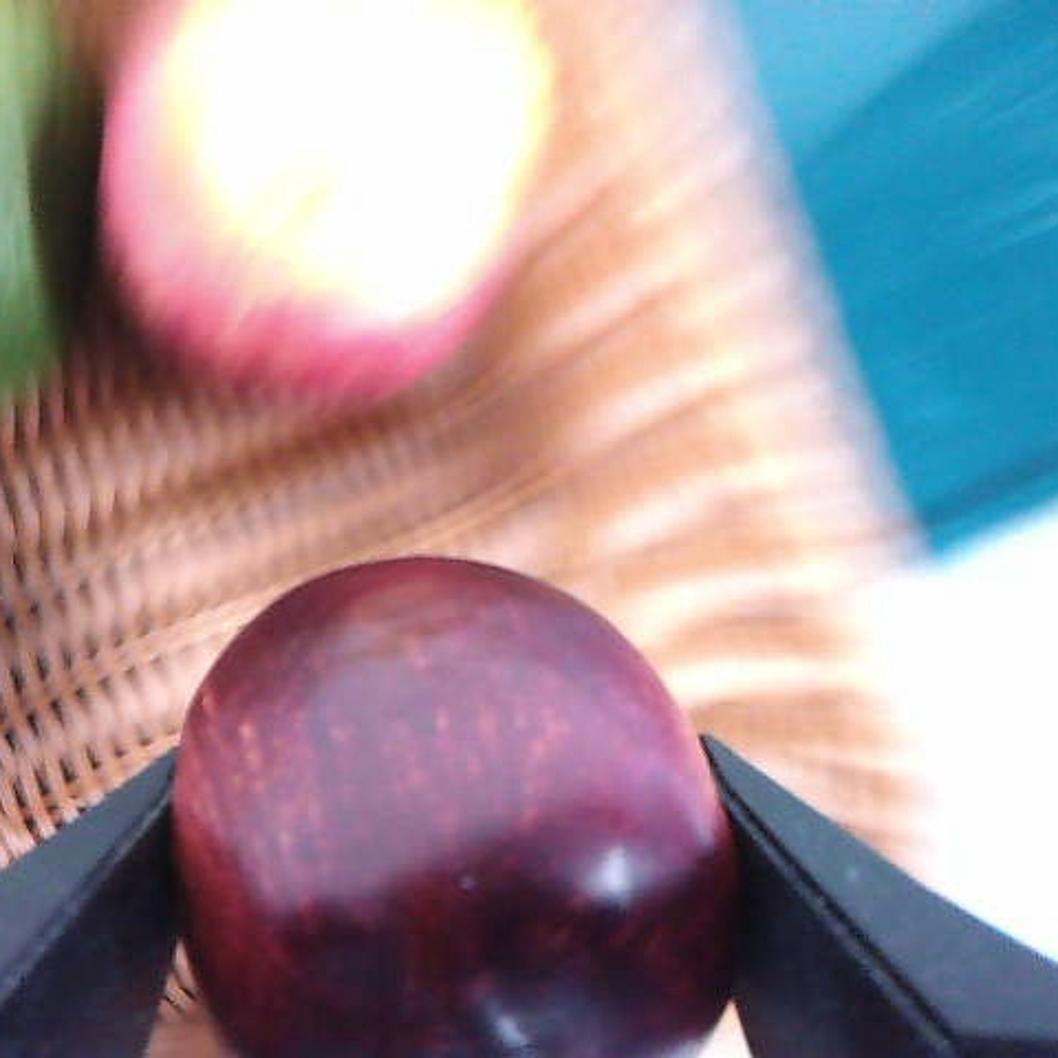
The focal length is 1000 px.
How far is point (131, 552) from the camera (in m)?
0.203
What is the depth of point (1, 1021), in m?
0.077
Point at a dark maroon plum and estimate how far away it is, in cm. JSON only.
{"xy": [455, 838], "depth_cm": 9.2}
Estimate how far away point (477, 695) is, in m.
0.097
